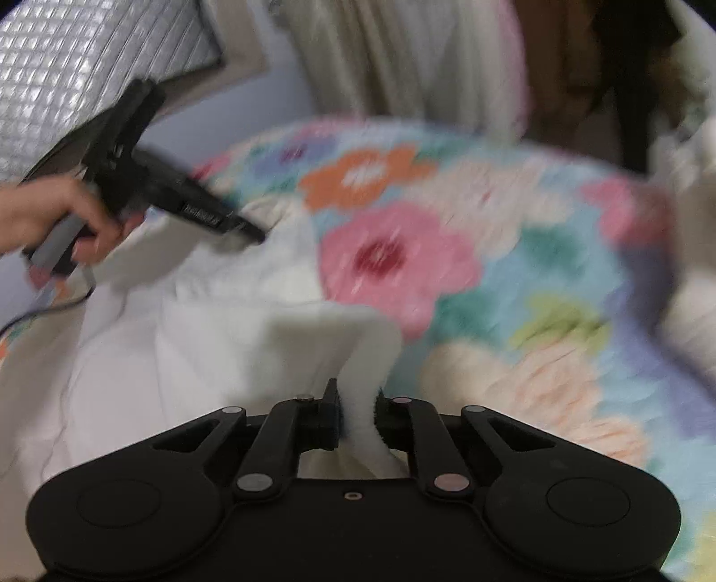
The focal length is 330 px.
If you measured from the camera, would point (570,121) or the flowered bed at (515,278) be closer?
flowered bed at (515,278)
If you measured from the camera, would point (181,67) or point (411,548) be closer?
point (411,548)
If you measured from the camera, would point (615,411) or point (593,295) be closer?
point (615,411)
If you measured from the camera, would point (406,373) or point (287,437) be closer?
point (287,437)
